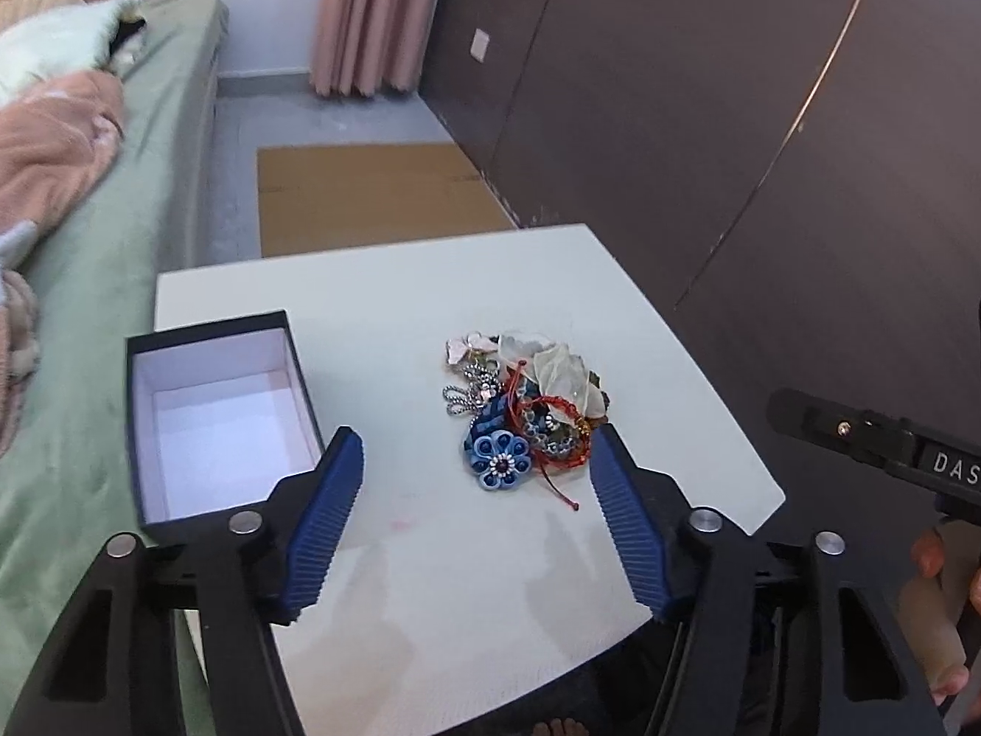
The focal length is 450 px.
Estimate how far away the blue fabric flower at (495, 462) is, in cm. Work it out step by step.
Actual size ~ 3.7 cm
Edge pixels: (473, 470), (528, 451)
Size in the image = sqrt((528 - 473)**2 + (470 - 451)**2) = 58 px
Distance from the camera = focal length * actual size / size in the image = 450 * 3.7 / 58 = 28.7 cm
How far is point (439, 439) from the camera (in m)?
0.294
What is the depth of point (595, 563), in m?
0.255
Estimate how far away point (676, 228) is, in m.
0.792
